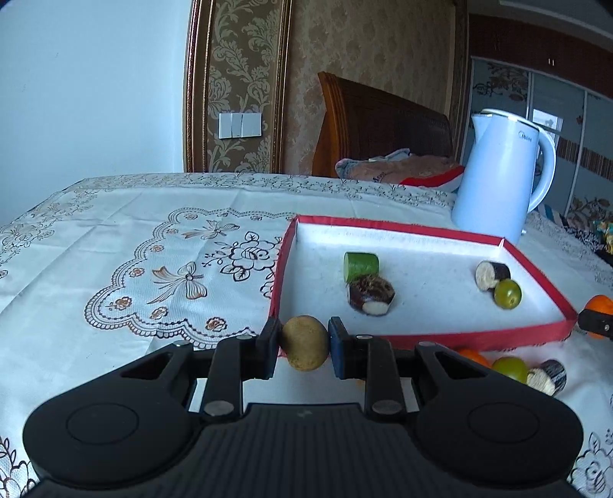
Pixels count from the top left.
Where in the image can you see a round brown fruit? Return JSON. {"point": [305, 338]}
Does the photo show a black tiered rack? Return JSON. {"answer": false}
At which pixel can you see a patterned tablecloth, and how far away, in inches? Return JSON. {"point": [153, 260], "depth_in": 11.8}
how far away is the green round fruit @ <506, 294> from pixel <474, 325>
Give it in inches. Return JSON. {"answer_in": 2.2}
